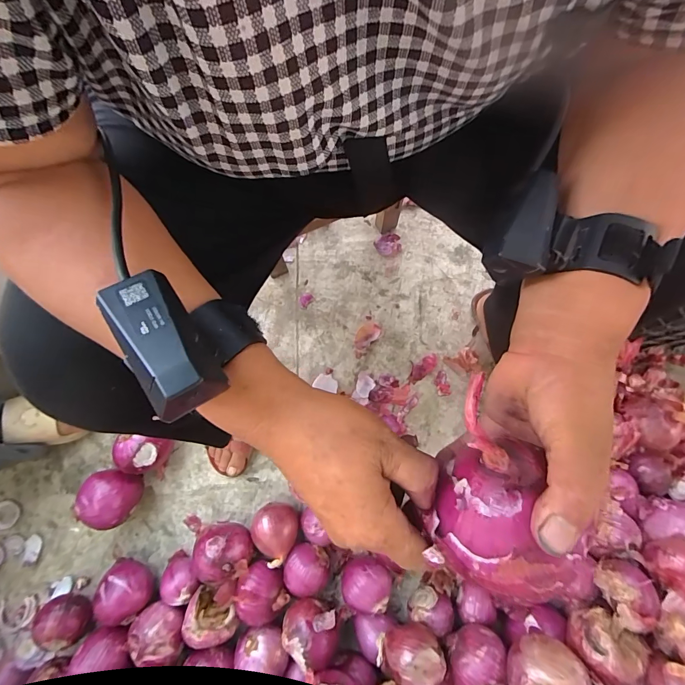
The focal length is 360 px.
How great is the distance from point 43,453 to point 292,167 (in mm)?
722

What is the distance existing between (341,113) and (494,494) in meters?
0.234

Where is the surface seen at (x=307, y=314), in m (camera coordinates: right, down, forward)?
(-0.073, -0.058, 0.749)

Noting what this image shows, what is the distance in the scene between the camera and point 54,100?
0.600ft

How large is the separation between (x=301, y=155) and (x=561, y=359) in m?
0.197

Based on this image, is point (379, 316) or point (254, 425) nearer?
point (254, 425)

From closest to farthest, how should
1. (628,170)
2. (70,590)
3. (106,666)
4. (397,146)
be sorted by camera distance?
(628,170) < (397,146) < (106,666) < (70,590)

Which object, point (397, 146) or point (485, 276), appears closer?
point (397, 146)

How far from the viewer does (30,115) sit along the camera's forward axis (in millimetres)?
179

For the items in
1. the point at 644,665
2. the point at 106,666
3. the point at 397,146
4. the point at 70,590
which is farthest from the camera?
the point at 70,590

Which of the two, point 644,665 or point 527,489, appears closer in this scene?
point 527,489

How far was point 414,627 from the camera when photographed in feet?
1.753

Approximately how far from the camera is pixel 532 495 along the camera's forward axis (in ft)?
0.596

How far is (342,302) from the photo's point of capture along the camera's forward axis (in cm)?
74.7

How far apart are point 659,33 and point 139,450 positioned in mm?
740

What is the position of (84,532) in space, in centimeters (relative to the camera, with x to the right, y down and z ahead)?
(-44.9, 33.1, 63.0)

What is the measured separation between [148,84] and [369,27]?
118 millimetres

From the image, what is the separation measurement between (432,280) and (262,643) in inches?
27.40

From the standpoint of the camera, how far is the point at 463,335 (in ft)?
2.389

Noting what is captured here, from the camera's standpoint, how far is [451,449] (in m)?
0.258

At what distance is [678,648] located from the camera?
46.2cm

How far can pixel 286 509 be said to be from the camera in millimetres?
608

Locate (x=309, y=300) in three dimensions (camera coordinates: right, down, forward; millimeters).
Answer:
(-69, -88, 751)
